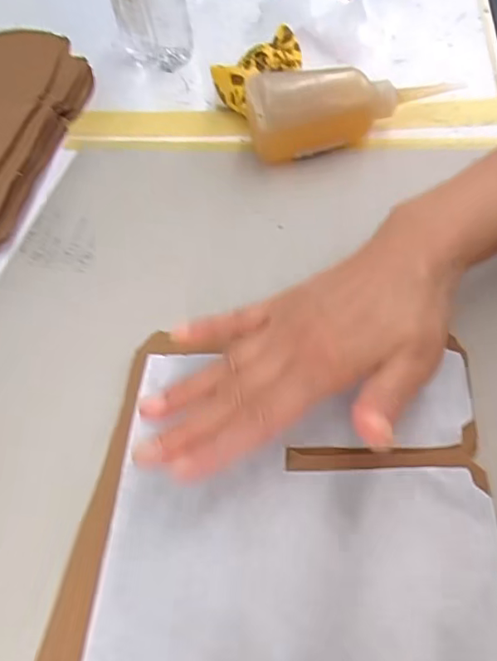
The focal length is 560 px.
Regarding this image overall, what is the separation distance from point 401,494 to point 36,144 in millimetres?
389

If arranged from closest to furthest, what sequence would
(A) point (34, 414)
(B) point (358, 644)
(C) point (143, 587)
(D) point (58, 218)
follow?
(B) point (358, 644) < (C) point (143, 587) < (A) point (34, 414) < (D) point (58, 218)

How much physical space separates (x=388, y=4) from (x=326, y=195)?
11.23 inches

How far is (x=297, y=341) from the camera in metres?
0.27

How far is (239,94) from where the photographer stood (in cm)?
46.4

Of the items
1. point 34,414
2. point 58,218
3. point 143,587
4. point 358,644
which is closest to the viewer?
point 358,644

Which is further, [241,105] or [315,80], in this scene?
[241,105]

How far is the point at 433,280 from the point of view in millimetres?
265

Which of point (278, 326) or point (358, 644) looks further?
point (278, 326)

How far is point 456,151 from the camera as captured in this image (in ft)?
1.39

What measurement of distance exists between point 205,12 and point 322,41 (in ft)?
0.56

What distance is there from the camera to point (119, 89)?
1.844ft

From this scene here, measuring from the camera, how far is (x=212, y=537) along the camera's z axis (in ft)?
0.91

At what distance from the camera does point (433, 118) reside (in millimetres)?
447

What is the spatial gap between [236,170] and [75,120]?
0.562 ft

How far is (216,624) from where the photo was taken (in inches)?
9.99

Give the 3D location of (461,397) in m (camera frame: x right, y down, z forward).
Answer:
(0.115, 0.036, 0.297)

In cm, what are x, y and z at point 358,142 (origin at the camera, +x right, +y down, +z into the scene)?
(9.0, -15.3, 43.7)

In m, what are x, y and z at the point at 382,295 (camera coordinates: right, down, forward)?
(0.065, -0.017, 0.265)

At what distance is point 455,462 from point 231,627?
5.11 inches

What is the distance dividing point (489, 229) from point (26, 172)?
1.155 feet

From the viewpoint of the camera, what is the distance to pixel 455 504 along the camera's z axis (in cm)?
26.4

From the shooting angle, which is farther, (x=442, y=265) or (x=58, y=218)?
(x=58, y=218)
